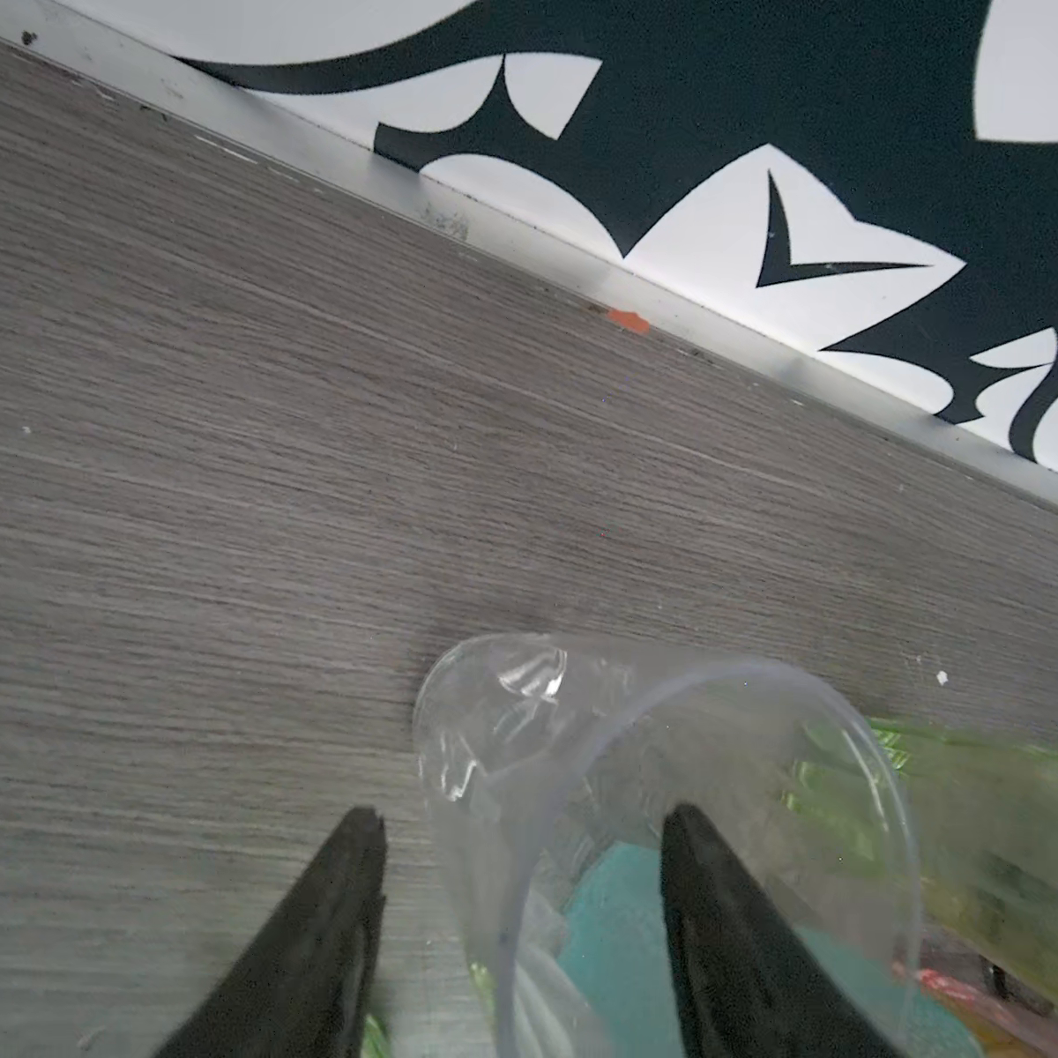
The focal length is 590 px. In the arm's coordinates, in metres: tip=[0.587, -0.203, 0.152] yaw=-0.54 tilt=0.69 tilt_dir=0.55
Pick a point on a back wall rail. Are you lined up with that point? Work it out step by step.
Back wall rail: pixel (659, 302)
Going straight down, the gripper lands at: (383, 705)
Gap right in the picture ≈ 0.123 m
Gap up in the picture ≈ 0.164 m
Picture right, in the arm's axes = (cos(yaw), sin(yaw)) = (cos(-0.54), sin(-0.54)) = (0.858, -0.514)
Picture up, in the arm's axes = (-sin(yaw), cos(yaw)) = (0.514, 0.858)
Move = gap right × picture right + gap up × picture up = 0.123 × (0.858, -0.514) + 0.164 × (0.514, 0.858) = (0.190, 0.077) m
Target = tip + move = (0.587, -0.203) + (0.190, 0.077) = (0.777, -0.126) m
Length of the move = √(0.190² + 0.077²) = 0.205 m
Lined up (within 0.02 m)? 0.205 ≥ 0.02, so no
